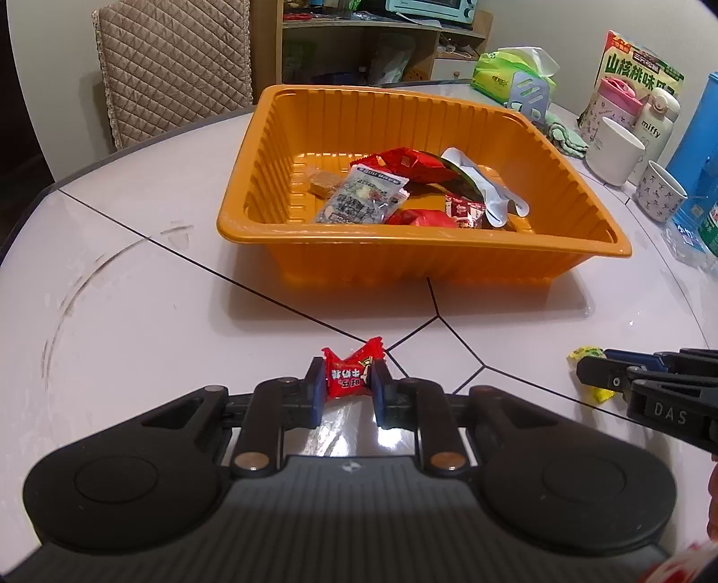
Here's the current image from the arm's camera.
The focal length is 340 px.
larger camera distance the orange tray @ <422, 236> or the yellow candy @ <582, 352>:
The yellow candy.
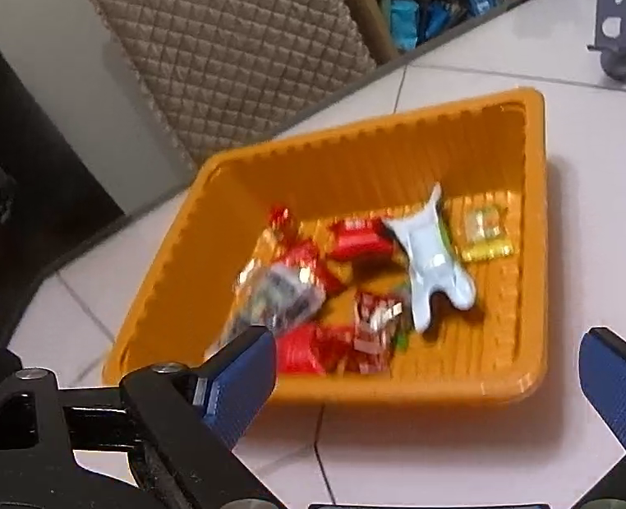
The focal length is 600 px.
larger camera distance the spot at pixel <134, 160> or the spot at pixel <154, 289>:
The spot at pixel <134, 160>.
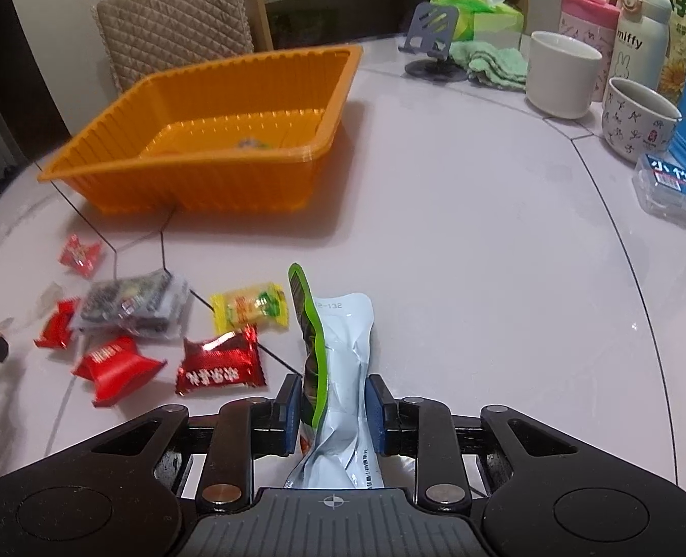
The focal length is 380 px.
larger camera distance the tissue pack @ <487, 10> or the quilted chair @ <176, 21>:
The quilted chair.
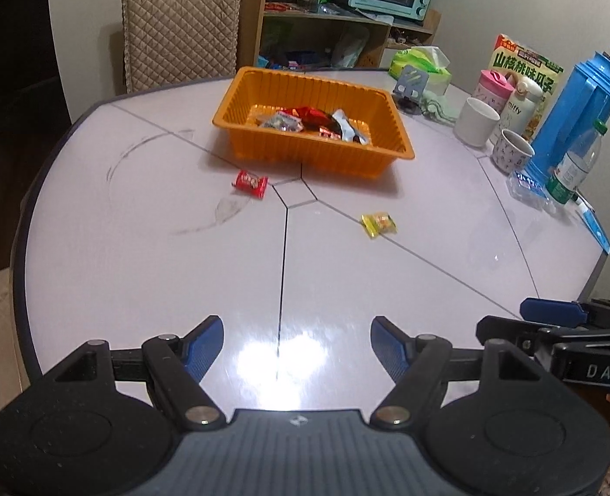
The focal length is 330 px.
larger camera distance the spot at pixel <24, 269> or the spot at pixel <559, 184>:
The spot at pixel <559, 184>.
